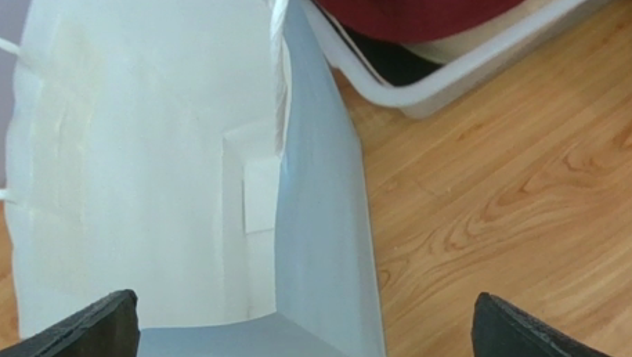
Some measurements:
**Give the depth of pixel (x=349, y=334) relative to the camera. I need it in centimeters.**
Close to 32.6 centimeters.

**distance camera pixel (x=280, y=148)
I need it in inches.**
The depth is 9.2 inches.

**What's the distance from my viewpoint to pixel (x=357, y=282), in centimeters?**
37.4 centimeters or so.

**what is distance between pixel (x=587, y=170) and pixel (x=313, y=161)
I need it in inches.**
I get 11.1 inches.

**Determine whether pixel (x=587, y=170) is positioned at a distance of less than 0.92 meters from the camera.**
yes

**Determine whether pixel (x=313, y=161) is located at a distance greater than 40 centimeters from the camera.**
no

